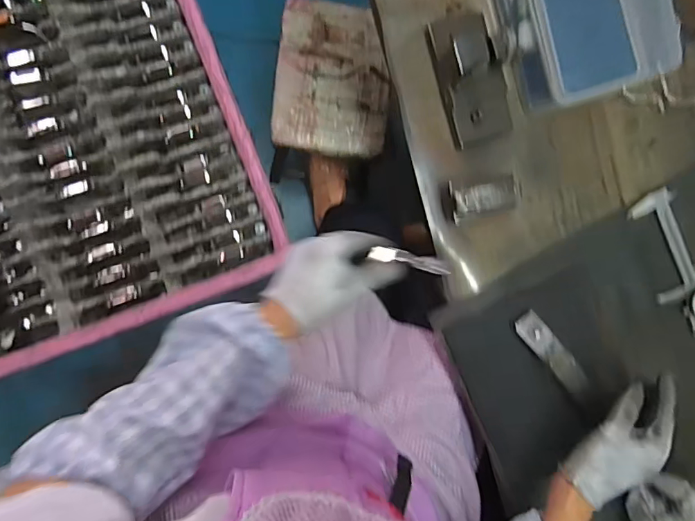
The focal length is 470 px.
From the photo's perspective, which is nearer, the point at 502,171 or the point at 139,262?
the point at 502,171

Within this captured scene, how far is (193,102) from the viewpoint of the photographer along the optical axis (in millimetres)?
750

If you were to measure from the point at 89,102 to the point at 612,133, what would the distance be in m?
0.72

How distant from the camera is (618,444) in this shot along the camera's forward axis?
43.9 cm

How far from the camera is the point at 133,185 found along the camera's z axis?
71.5 cm

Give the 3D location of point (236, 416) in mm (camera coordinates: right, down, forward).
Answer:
(-107, 151, 448)

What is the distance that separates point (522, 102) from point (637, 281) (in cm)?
25.3

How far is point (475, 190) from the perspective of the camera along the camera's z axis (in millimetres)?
469

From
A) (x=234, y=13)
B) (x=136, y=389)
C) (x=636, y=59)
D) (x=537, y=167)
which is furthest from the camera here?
(x=234, y=13)

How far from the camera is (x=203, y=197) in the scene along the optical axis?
29.52 inches

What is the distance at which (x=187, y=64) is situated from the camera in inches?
29.61

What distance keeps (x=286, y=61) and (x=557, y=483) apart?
0.81 meters

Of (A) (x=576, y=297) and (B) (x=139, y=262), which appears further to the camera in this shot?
(B) (x=139, y=262)

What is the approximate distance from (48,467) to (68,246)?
47.7 cm

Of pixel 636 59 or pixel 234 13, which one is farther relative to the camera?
pixel 234 13

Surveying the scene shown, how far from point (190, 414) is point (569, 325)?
0.42 m

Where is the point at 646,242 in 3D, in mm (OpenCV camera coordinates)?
(356, -21, 556)

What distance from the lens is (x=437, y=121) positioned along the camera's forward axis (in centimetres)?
50.8

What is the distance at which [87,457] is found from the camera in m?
0.36

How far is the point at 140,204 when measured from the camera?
716 millimetres

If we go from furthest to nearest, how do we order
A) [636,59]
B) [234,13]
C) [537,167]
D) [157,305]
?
[234,13] > [157,305] > [537,167] > [636,59]

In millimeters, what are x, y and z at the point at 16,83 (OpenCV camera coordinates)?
(-502, -268, 717)

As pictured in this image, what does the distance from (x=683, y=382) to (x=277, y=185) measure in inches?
38.69
